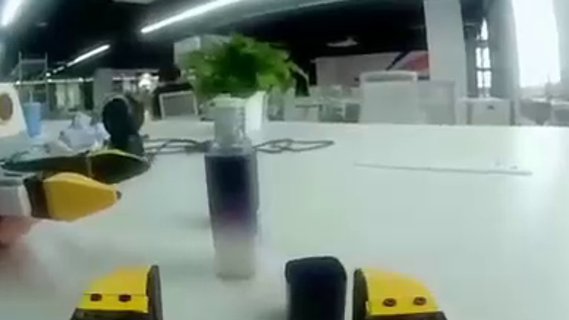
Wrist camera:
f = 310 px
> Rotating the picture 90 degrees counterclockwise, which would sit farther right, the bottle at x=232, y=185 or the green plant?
the bottle
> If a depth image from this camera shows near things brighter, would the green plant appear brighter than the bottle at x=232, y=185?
no
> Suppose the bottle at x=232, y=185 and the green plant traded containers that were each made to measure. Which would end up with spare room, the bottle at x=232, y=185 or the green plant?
the bottle
